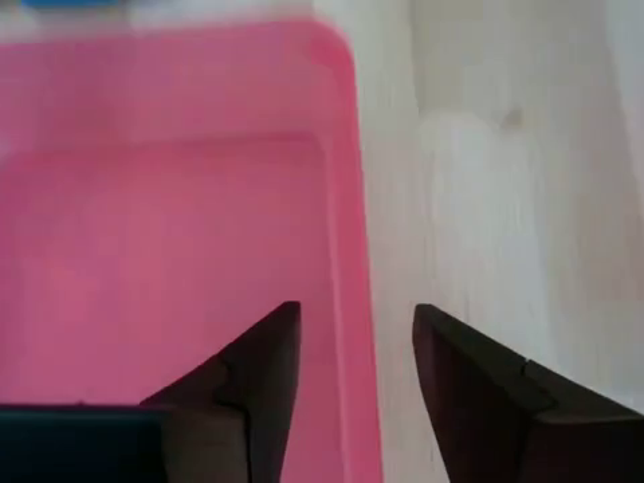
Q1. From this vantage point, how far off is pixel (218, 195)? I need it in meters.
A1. It's roughly 0.199m from the lens.

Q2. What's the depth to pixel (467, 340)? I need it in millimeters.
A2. Close to 83mm.

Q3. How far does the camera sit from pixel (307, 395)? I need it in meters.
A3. Looks like 0.186m.

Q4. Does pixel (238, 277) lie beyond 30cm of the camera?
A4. no

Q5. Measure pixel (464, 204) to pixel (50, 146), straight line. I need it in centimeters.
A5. Approximately 19.6cm.

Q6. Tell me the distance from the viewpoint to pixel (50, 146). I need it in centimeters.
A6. About 20.4cm.

